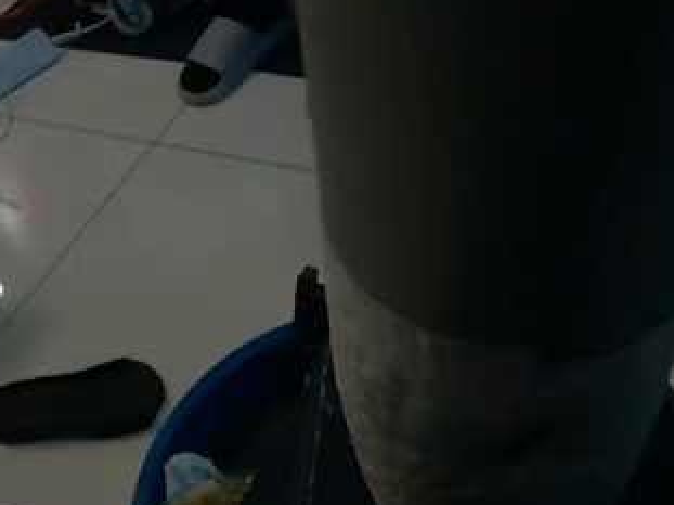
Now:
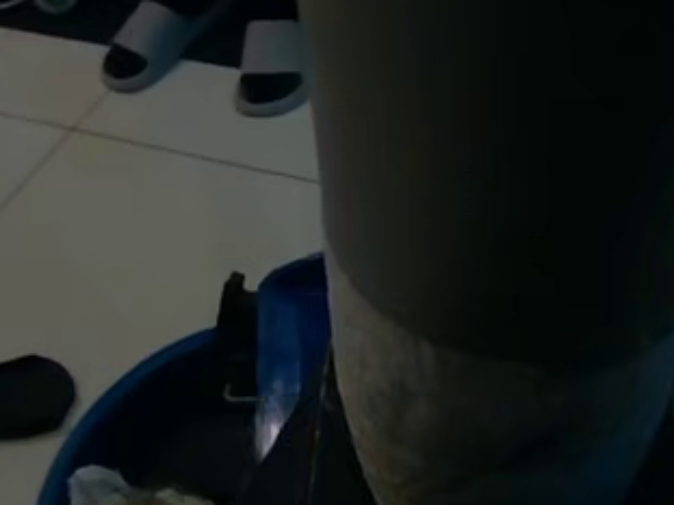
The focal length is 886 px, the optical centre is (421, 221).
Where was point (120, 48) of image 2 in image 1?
[195, 64]
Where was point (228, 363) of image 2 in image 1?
[304, 353]
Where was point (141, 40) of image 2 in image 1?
[215, 55]
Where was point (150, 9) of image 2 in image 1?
[222, 25]
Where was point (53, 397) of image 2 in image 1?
[144, 398]
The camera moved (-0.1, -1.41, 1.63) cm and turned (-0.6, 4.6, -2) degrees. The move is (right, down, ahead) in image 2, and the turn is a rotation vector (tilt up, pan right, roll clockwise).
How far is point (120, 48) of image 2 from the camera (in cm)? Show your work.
Match in image 1: (195, 64)
Lens distortion: small
Corrected for the turn = (195, 64) rotated by (0.6, -4.6, 2) degrees = (123, 41)
Parallax in y = 41 - 48 = -7 px, too small to triangulate
Depth ≈ 134.2 cm
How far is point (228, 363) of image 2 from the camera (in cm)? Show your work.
Match in image 1: (304, 353)
Lens distortion: small
Corrected for the turn = (304, 353) rotated by (0.6, -4.6, 2) degrees = (226, 340)
Parallax in y = 340 - 363 = -23 px
Pixels from centre = 340 - 221 = 119 px
Depth = (focal length * move down - pixels from centre * move ahead) / parallax = (886 * (-1.41) - 119 * 1.63) / (-23) = (-1249.26 - 193.97) / (-23) = -1443.23 / (-23) = 62.7 cm
